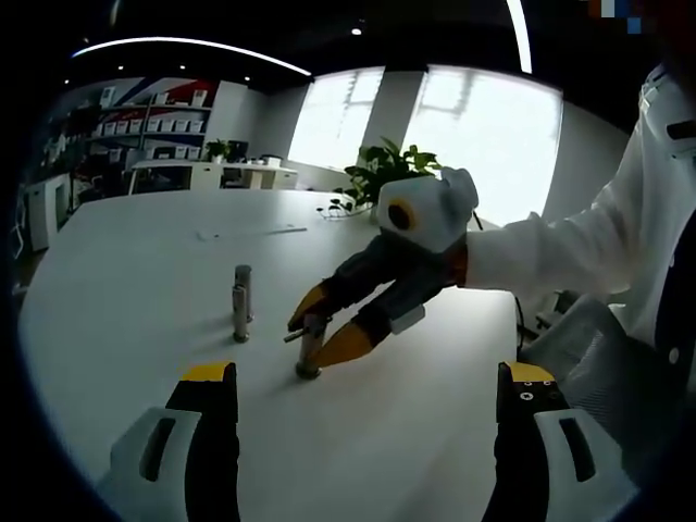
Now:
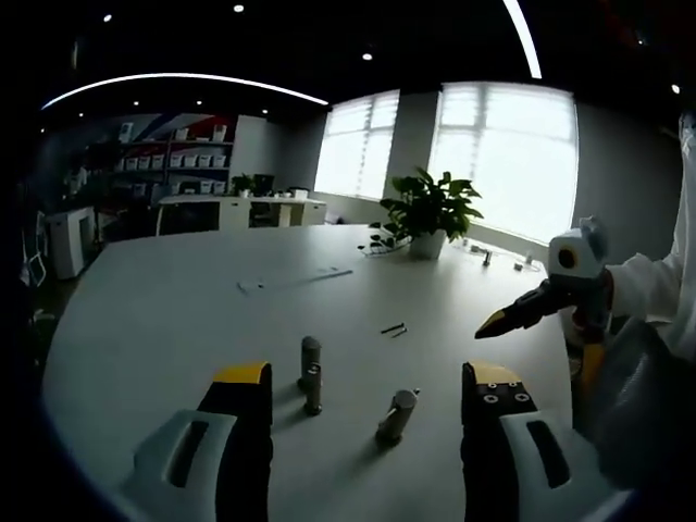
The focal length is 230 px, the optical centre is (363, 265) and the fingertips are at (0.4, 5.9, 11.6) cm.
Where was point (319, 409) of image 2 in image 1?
[246, 337]
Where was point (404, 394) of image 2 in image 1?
[315, 317]
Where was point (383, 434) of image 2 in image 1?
[301, 366]
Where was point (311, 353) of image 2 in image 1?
[241, 278]
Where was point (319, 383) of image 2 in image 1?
[246, 310]
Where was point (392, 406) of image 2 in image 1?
[302, 330]
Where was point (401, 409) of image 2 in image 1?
[310, 331]
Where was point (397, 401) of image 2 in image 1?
[306, 324]
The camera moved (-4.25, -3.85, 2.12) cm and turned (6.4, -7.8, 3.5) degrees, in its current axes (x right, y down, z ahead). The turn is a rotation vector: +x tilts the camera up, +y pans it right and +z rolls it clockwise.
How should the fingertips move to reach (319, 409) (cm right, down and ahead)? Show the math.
In image 1: (246, 337)
Lens distortion: too large to triangulate
Depth ≈ 19.4 cm
Right of the camera ≈ -4.4 cm
Down from the camera ≈ 14.4 cm
Offset = (right, down, depth) − fingertips = (-4.4, 14.4, 19.4) − (0.4, 5.9, 11.6) = (-4.8, 8.5, 7.8) cm
Would the fingertips close on that exact spot? no
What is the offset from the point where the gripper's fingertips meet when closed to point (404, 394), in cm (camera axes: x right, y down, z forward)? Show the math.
In image 1: (315, 317)
Lens distortion: too large to triangulate
Depth ≈ 16.2 cm
Right of the camera ≈ 3.3 cm
Down from the camera ≈ 10.4 cm
Offset = (right, down, depth) − fingertips = (3.3, 10.4, 16.2) − (0.4, 5.9, 11.6) = (2.9, 4.5, 4.6) cm
Would the fingertips close on that exact spot? no
